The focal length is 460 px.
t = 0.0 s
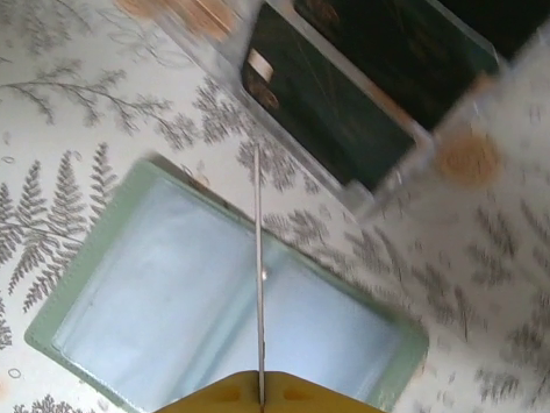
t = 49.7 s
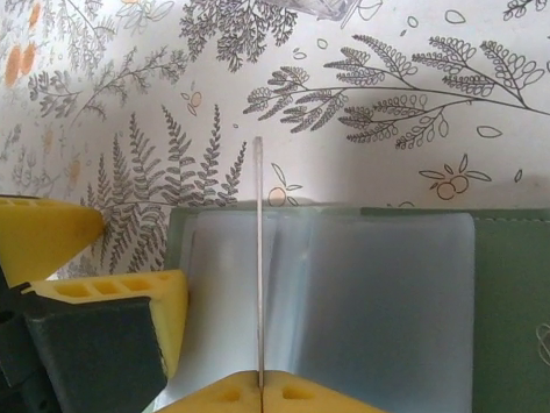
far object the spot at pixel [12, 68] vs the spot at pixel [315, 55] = The spot at pixel [12, 68]
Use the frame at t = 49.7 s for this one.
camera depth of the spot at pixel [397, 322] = 0.130 m
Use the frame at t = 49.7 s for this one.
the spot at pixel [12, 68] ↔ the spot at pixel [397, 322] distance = 0.431 m
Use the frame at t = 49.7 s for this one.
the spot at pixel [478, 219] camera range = 0.123 m
